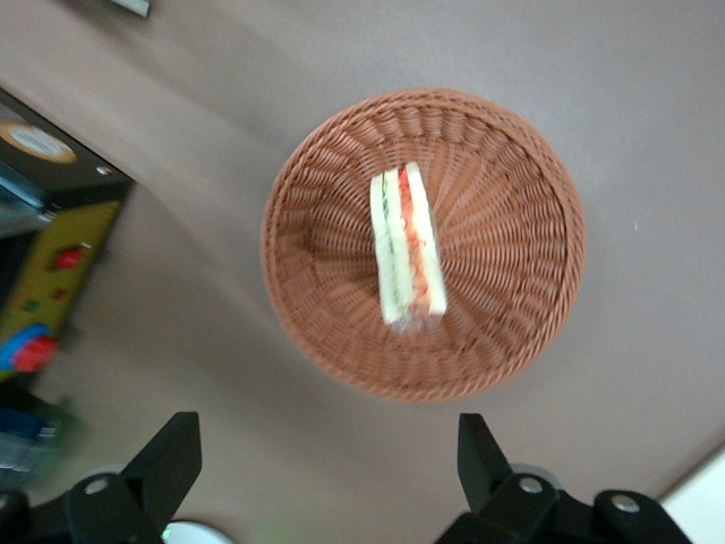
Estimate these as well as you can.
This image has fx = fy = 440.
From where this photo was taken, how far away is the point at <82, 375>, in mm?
546 mm
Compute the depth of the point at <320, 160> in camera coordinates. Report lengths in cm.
40.0 cm
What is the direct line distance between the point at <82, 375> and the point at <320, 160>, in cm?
41.5 cm
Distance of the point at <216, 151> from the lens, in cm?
44.5 cm
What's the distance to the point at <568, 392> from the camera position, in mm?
479 mm
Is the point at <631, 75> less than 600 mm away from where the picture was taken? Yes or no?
Yes
